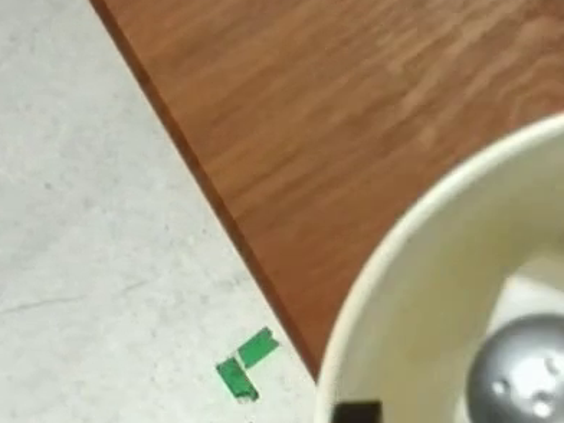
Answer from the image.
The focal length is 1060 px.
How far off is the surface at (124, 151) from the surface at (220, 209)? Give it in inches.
~32.2 in
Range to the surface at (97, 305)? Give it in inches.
About 42.2 in.
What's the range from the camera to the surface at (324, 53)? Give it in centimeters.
24.6 cm or so.
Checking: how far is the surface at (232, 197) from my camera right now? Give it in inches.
Around 10.0 in.
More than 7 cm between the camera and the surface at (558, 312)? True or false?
True.
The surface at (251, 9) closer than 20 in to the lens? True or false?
True.
